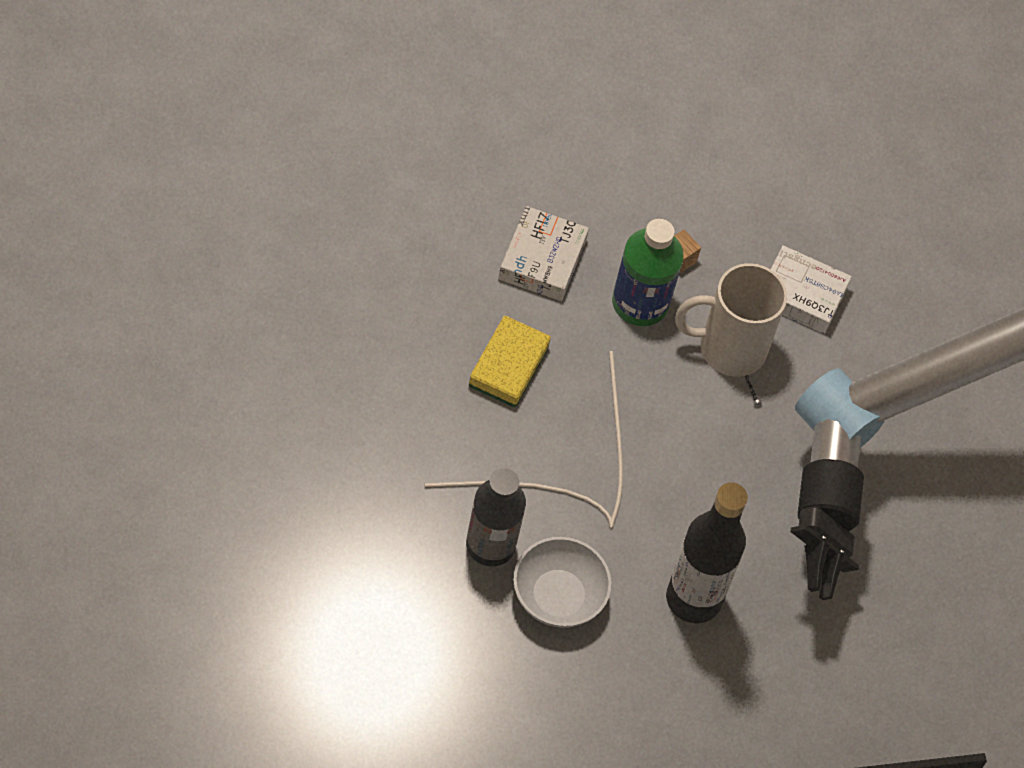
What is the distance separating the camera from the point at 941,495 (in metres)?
2.963

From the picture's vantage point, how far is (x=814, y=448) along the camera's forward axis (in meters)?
2.867

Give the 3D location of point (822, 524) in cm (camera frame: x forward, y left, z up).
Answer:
(280.4, -31.6, -14.3)

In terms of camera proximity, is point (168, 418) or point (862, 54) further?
point (862, 54)

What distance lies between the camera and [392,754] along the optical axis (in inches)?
108.31

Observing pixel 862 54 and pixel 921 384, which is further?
pixel 862 54

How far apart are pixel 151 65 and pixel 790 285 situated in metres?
0.768

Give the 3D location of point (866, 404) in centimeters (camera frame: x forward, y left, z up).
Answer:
(286.4, -36.9, -2.1)

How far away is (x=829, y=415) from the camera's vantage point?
2869 mm

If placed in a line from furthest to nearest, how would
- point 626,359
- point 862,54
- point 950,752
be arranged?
point 862,54, point 626,359, point 950,752

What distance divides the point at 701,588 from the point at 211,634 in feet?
1.639

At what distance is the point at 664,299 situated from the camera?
9.812 feet

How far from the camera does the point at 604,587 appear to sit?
284.1cm

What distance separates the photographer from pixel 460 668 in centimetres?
280.5

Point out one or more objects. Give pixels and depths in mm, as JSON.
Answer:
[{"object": "bottle", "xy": [709, 558], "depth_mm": 2733}]

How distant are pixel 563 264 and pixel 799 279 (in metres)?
0.263

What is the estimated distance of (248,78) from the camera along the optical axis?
313.9cm

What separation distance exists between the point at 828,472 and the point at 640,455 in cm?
22.3
